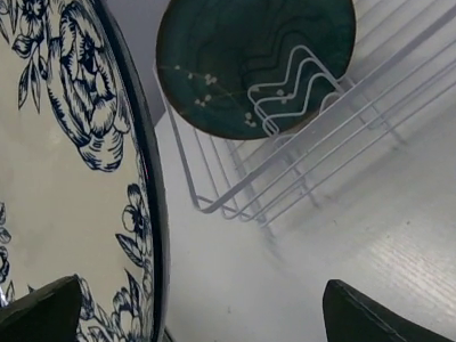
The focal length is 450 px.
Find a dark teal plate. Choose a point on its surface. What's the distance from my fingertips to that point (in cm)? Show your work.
Where the fingertips would meet: pixel (199, 288), depth ~ 14.9 cm
Dark teal plate: pixel (253, 46), depth ~ 46.7 cm
Forward = object depth - fingertip depth = 46.7 - 14.9 = 31.8 cm
Right of the fingertips ~ 4.4 cm
Down from the fingertips ~ -21.2 cm
Distance = sqrt(forward**2 + right**2 + down**2) = sqrt(31.8**2 + 4.4**2 + (-21.2)**2) = 38.5 cm
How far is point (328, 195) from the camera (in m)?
0.494
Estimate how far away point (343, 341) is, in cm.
12.4
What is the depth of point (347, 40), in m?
0.471
